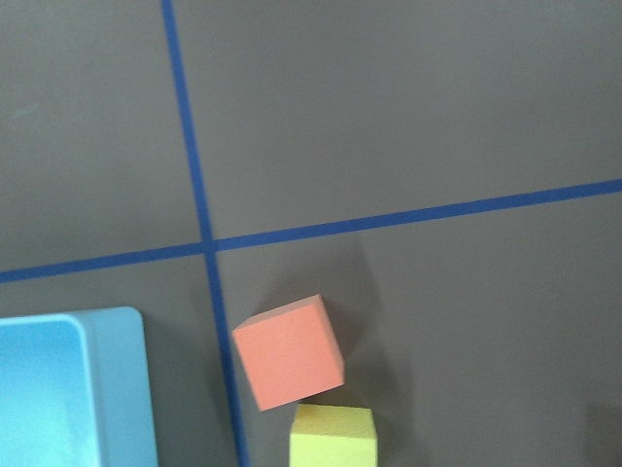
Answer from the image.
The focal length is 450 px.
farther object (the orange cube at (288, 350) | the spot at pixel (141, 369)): The spot at pixel (141, 369)
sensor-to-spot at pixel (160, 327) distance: 378 mm
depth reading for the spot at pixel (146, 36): 382 mm
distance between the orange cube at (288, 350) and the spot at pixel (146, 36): 286 mm
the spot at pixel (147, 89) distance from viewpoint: 381 mm
